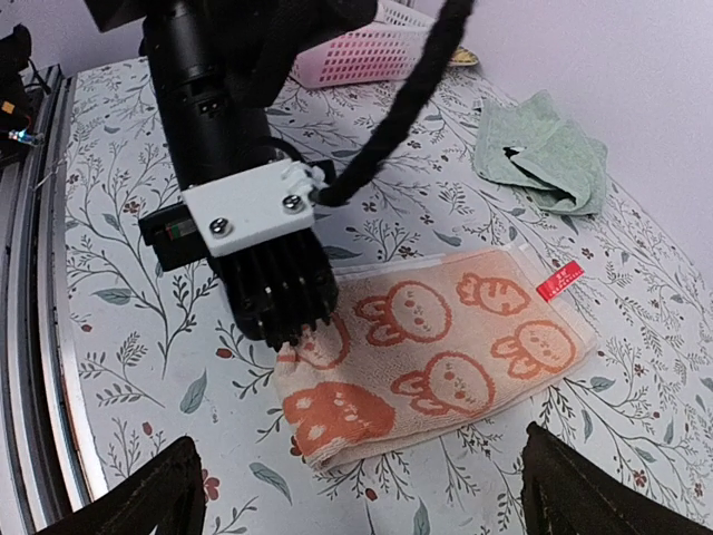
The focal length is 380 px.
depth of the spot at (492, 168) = 418 mm
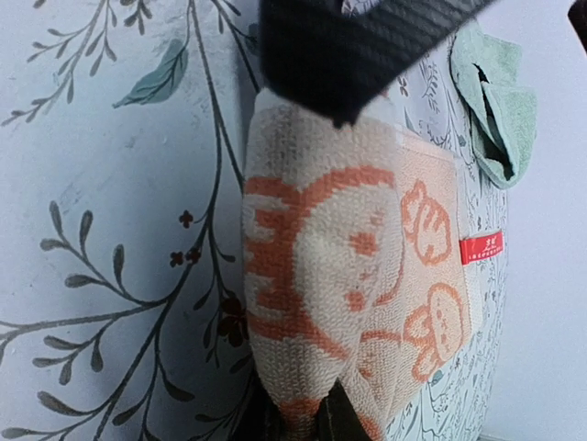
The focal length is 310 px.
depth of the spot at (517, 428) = 432 mm
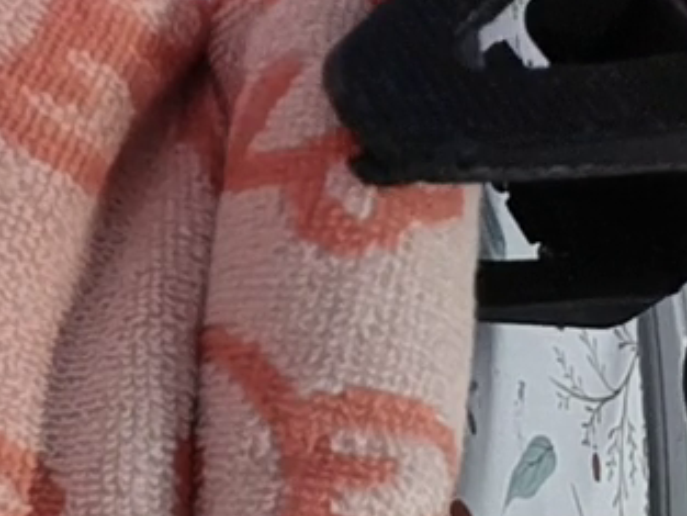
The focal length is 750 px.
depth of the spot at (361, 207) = 81 mm
